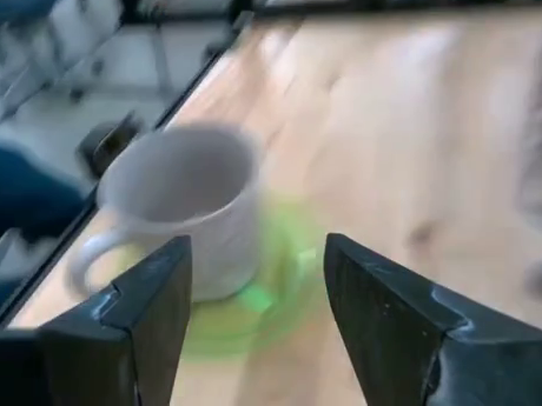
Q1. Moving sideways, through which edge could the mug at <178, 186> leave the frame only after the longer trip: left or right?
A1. right

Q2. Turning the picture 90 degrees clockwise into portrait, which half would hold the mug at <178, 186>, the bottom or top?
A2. top

